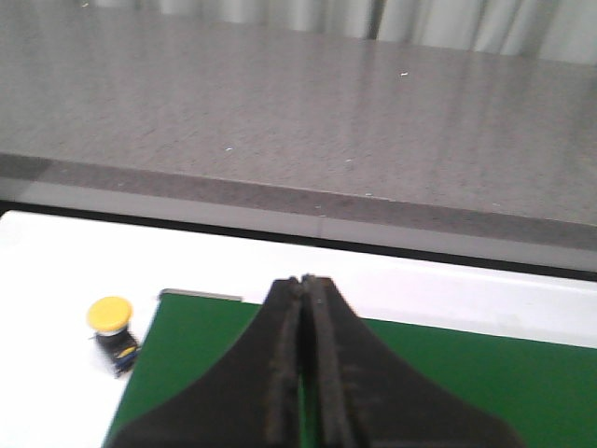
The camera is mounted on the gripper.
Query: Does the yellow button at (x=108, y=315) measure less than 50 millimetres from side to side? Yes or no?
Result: Yes
